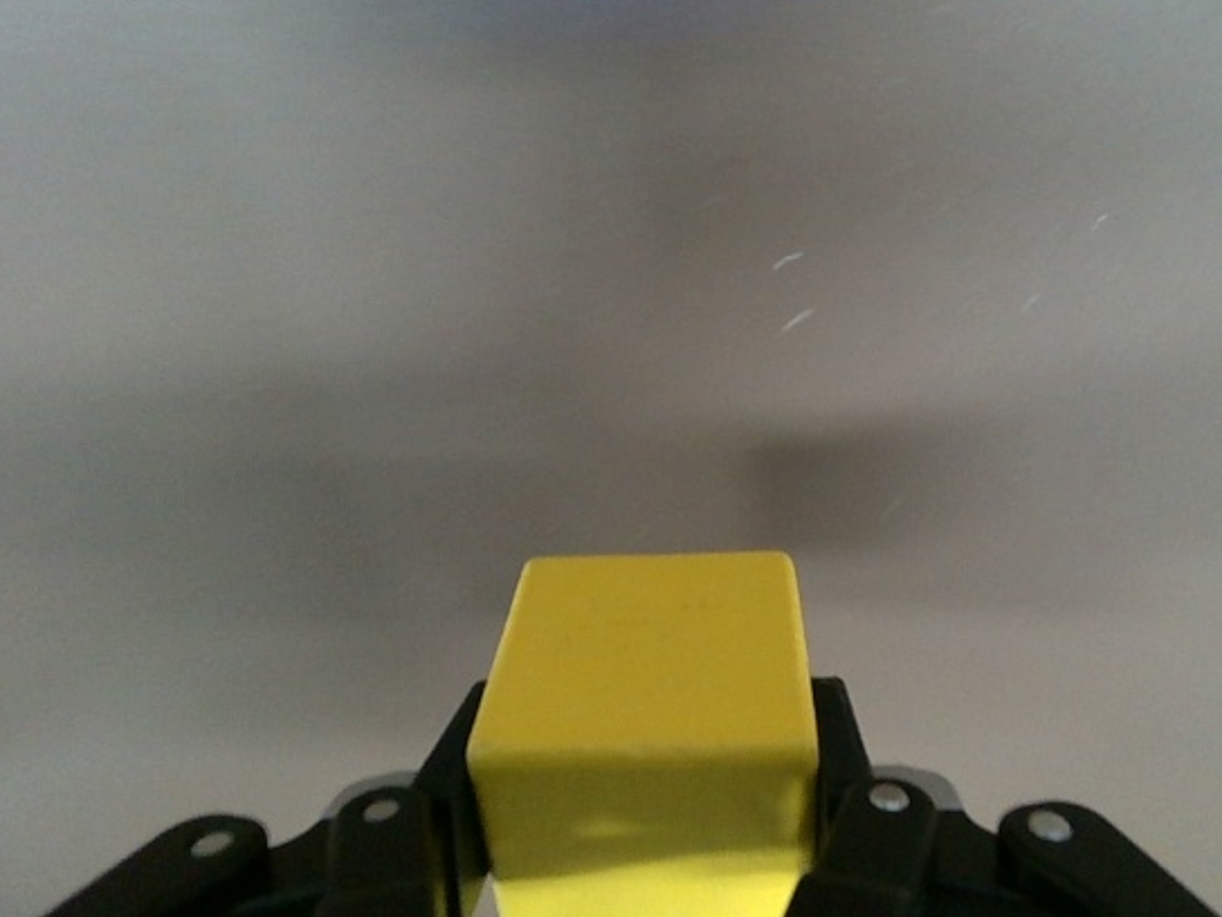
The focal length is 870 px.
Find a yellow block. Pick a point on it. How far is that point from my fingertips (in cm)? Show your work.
Where the fingertips would meet: pixel (658, 720), depth ≈ 16.4 cm
Yellow block: pixel (643, 742), depth ≈ 12.7 cm
Ahead = object depth − fingertip depth = 12.7 − 16.4 = -3.7 cm
Right of the fingertips ≈ 0.0 cm
Down from the fingertips ≈ -1.0 cm
Distance = √(ahead² + right² + down²) = √((-3.7)² + 0.0² + (-1.0)²) = 3.8 cm
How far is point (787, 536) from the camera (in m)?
0.223
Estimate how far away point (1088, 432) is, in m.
0.198
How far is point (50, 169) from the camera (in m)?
0.196
